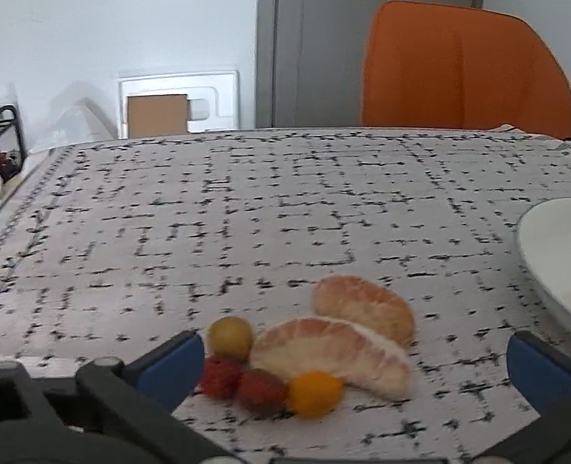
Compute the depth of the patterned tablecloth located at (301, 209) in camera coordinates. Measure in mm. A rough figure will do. approximately 386 millimeters
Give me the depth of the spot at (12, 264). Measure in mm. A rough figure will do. approximately 322 millimeters
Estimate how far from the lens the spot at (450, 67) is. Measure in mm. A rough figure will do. approximately 797 millimeters
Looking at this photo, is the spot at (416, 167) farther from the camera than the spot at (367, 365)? yes
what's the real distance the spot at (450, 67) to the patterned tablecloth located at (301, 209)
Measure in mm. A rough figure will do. approximately 585 millimeters
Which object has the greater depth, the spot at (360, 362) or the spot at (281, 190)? the spot at (281, 190)
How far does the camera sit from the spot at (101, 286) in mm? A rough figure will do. approximately 299 millimeters
